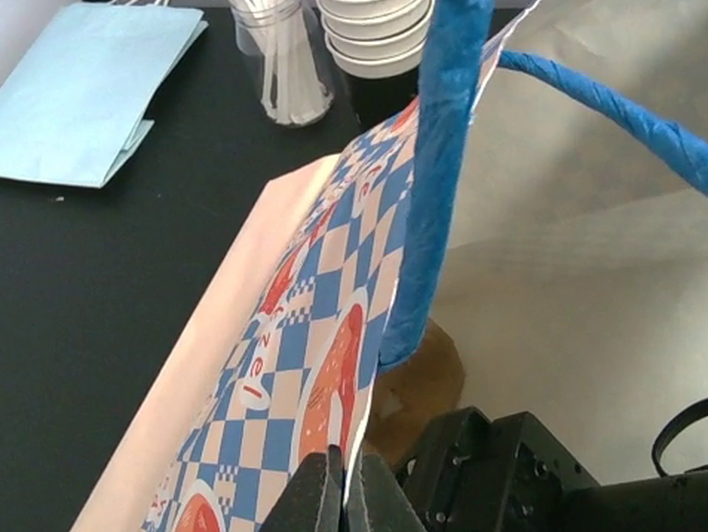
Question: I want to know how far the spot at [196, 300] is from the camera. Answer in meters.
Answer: 0.486 m

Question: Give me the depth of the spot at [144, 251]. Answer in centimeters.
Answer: 52.5 cm

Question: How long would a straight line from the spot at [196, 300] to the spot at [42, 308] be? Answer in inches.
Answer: 5.8 in

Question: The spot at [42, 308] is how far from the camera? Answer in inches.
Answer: 20.1 in

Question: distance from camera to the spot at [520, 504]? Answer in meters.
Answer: 0.167 m

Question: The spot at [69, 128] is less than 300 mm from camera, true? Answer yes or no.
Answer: no

